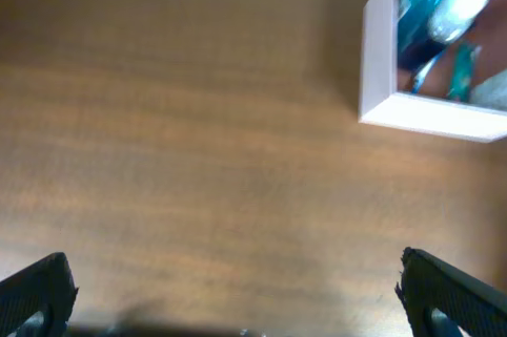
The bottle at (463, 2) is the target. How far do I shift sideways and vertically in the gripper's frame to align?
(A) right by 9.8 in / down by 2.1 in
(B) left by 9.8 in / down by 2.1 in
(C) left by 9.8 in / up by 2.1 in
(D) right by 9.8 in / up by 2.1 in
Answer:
D
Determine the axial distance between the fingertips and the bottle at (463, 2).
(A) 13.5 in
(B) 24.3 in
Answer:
A
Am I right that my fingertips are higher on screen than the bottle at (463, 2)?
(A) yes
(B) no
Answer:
B
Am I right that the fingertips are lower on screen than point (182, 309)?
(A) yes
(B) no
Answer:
B
